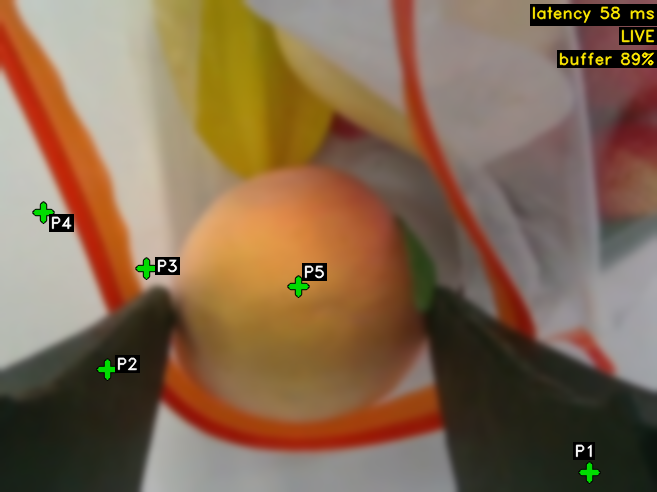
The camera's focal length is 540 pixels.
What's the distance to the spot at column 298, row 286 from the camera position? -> 4.9 in
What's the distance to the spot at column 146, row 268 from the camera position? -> 7.1 in
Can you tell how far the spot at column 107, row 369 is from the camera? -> 3.7 in
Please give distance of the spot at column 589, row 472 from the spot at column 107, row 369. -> 3.0 in
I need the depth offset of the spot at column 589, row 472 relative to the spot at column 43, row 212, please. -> -4.1 in
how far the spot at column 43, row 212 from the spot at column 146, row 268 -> 1.5 in
